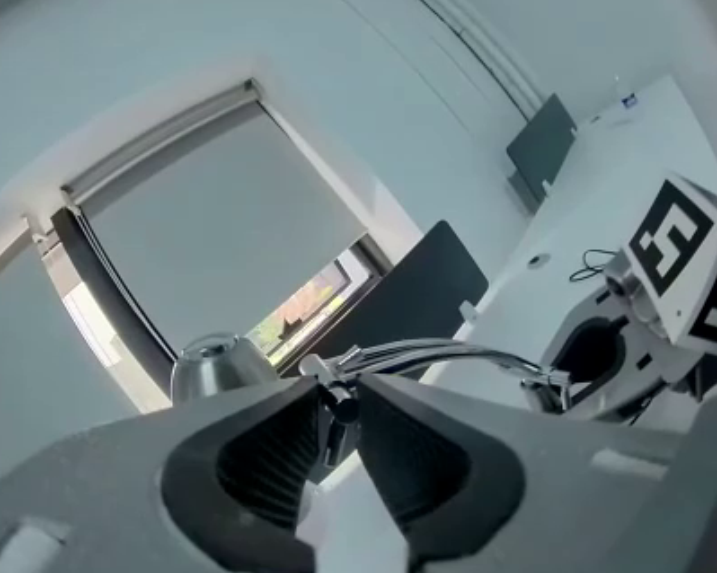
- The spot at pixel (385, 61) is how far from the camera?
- 80.3 centimeters
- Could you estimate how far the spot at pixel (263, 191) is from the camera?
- 77.8 centimeters
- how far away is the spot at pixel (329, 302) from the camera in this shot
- 120.5 centimeters
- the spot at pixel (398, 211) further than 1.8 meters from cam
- No
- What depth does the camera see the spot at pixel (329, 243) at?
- 84.9 centimeters
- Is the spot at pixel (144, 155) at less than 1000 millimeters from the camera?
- Yes
